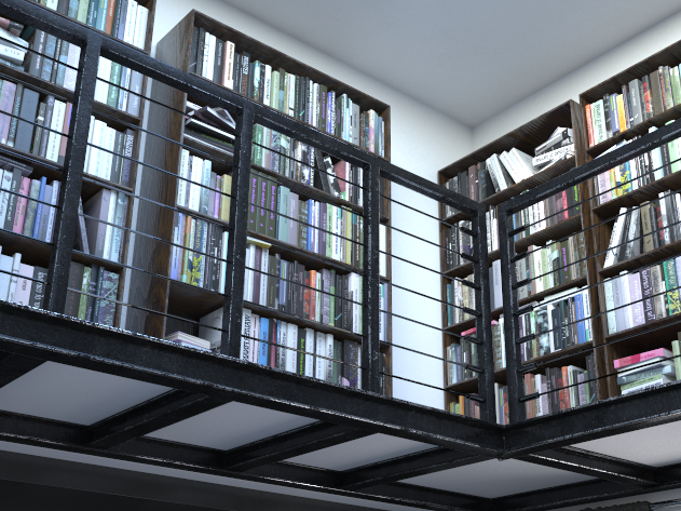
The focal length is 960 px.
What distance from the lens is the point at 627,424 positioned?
9.16 ft

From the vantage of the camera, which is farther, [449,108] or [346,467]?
[449,108]

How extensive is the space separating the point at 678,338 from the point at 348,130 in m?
1.62

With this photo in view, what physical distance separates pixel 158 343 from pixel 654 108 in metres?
2.46

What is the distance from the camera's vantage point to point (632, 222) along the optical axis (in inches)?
151

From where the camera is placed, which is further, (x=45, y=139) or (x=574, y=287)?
(x=574, y=287)

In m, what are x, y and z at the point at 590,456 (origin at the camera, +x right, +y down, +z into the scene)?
(0.91, 0.73, 3.45)

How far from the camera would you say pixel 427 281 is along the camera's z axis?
4.60m

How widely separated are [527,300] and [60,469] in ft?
6.76

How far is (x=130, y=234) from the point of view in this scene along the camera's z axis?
3257mm

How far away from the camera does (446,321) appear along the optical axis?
4559 mm

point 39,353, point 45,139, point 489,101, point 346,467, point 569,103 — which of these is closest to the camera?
point 39,353

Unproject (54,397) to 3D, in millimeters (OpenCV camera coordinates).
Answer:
(-854, 423, 2871)

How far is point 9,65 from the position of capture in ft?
10.4

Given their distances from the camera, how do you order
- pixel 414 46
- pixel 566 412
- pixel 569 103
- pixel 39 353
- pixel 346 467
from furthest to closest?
pixel 414 46 > pixel 569 103 > pixel 346 467 > pixel 566 412 > pixel 39 353

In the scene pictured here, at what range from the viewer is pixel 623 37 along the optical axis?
4486 mm

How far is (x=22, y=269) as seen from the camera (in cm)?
302

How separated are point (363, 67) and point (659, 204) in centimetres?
167

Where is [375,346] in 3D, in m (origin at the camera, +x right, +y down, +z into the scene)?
(0.11, 0.28, 2.94)

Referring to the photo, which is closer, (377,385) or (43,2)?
(377,385)

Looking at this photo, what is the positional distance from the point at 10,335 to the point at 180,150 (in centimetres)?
142

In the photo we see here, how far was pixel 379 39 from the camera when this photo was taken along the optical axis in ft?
14.9

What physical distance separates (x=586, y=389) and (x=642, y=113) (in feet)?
3.84
